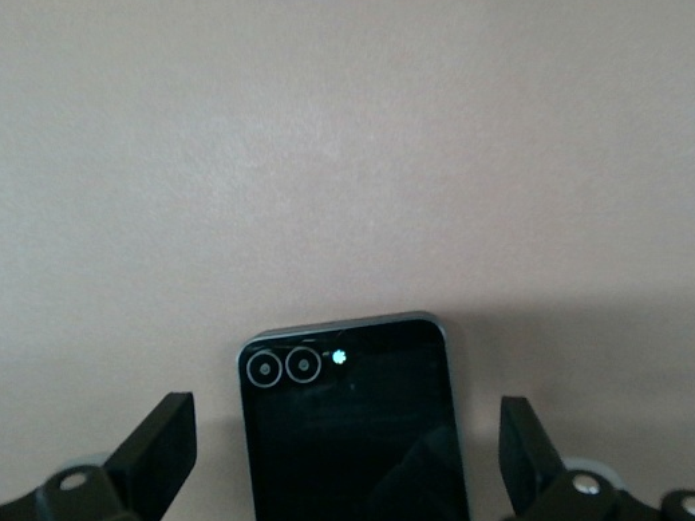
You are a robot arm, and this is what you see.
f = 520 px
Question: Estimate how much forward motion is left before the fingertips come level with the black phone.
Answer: 1.2 cm

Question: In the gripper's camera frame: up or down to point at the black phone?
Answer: Down

